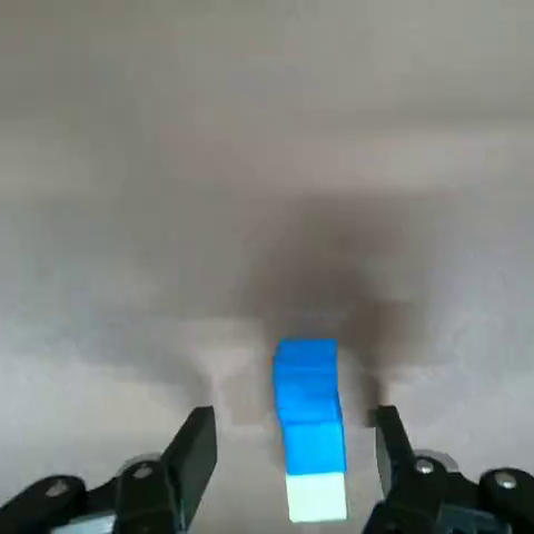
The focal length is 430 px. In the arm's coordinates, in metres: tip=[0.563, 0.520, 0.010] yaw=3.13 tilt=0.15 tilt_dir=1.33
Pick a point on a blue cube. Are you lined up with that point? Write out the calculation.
Blue cube: pixel (308, 407)
Going straight down, the gripper lands at: (298, 419)
Gap right in the image ≈ 0.006 m
Gap up in the image ≈ 0.021 m
Image right, in the arm's axes = (cos(yaw), sin(yaw)) = (cos(3.13), sin(3.13)) = (-1.000, 0.012)
Image up, in the arm's axes = (-sin(yaw), cos(yaw)) = (-0.012, -1.000)
Move = gap right × image right + gap up × image up = 0.006 × (-1.000, 0.012) + 0.021 × (-0.012, -1.000) = (-0.006, -0.021) m
Goal = tip + move = (0.563, 0.520) + (-0.006, -0.021) = (0.557, 0.499) m
Distance to move = √((-0.006)² + (-0.021)²) = 0.022 m
Lined up (within 0.02 m)? 0.022 ≥ 0.02, so no
